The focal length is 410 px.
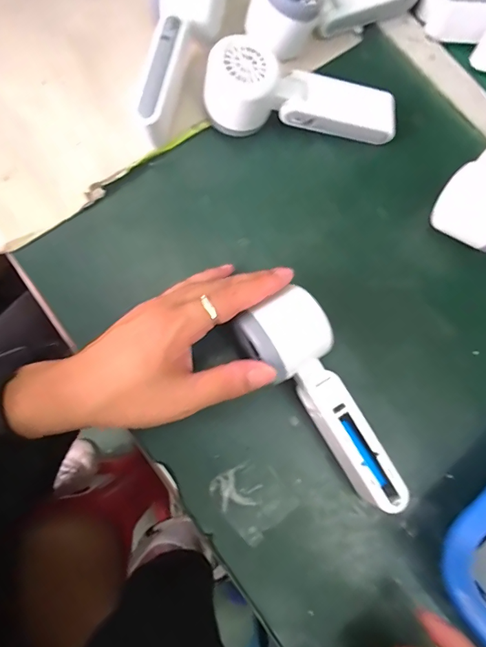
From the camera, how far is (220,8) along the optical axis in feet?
1.228

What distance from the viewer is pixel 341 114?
35.6 cm

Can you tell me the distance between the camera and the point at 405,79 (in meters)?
0.390

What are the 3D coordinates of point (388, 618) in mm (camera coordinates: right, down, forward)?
(101, 205, 287)

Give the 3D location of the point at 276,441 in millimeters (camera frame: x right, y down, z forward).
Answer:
(25, 89, 311)

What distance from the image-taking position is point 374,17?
1.312ft

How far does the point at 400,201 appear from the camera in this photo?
1.189 ft

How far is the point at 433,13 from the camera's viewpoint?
16.03 inches

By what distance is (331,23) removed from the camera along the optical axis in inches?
15.10

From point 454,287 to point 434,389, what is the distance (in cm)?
9.0

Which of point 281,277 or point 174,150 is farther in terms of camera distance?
point 174,150

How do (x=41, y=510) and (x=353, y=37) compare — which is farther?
(x=41, y=510)

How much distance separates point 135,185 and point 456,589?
1.247ft

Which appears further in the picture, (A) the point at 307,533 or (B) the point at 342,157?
(B) the point at 342,157

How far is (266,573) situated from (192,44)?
44.3 cm

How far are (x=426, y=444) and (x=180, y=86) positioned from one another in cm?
36.9

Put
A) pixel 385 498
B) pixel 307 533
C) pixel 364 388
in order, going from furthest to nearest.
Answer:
pixel 364 388 > pixel 307 533 > pixel 385 498

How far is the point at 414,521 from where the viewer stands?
306 mm

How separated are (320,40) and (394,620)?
491 millimetres

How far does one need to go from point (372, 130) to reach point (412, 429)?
256mm

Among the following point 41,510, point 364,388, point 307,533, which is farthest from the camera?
point 41,510

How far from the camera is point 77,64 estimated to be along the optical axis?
1.265 ft

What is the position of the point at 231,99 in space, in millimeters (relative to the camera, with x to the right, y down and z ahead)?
(-9, -178, 329)
